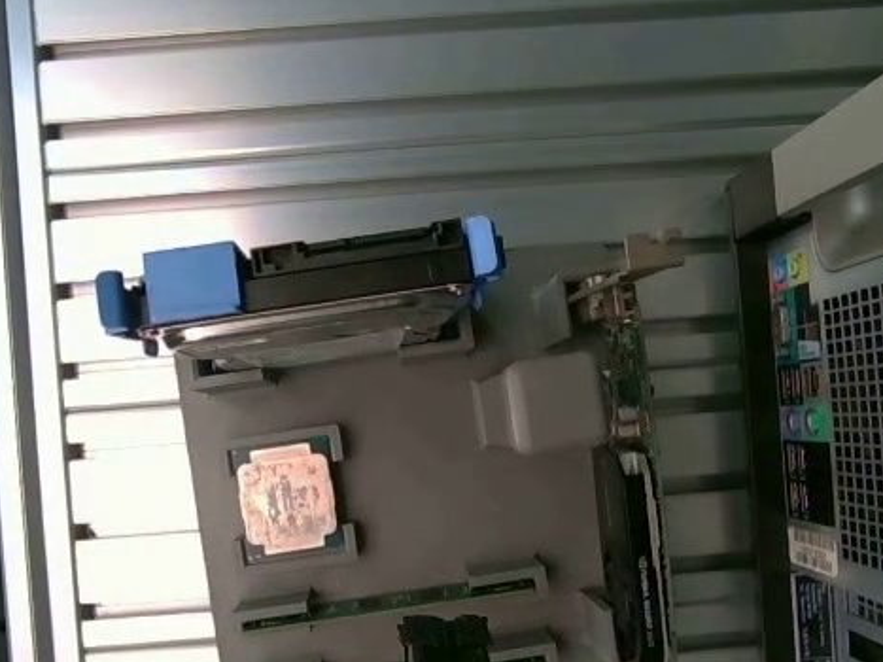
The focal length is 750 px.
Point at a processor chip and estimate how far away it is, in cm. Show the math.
Pixel: (286, 485)
Edges: (280, 447), (293, 551)
Size in pixels = √((293 - 280)² + (551 - 447)²) = 105 px
Real size ≈ 4.8 cm
Distance from the camera = focal length × real size / size in pixels = 750 × 4.8 / 105 = 34.3 cm
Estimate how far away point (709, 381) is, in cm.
37.1
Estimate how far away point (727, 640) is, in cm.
37.0
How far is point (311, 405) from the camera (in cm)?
36.0
